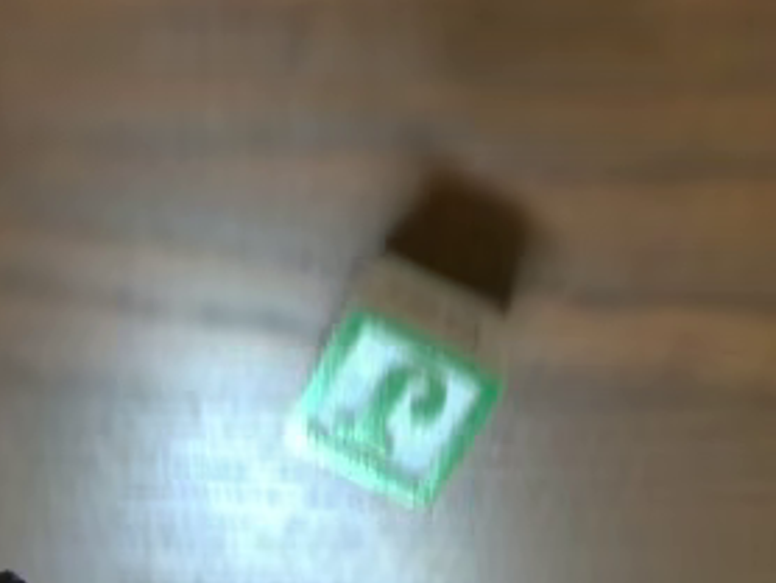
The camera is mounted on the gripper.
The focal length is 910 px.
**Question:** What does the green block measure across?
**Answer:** About 1.2 in.

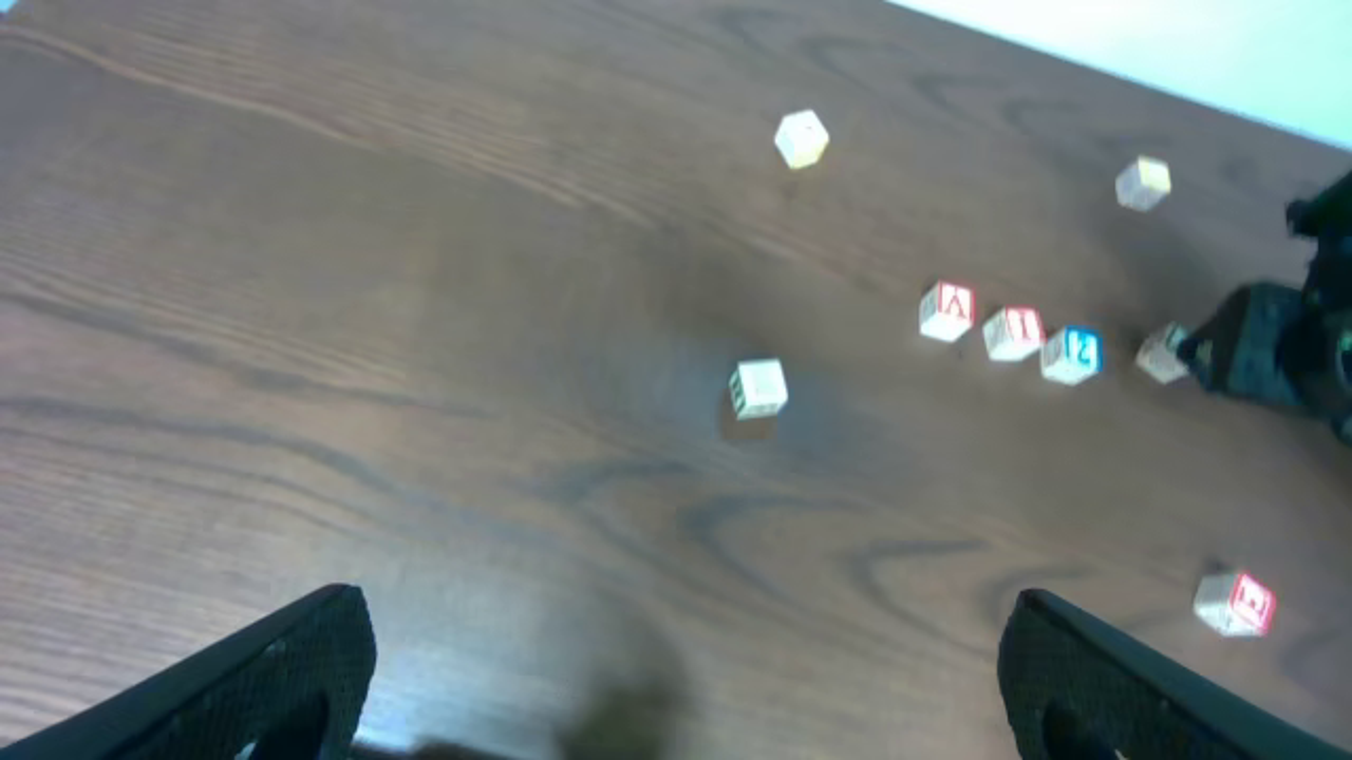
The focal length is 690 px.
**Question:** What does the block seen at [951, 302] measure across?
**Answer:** About 1.5 in.

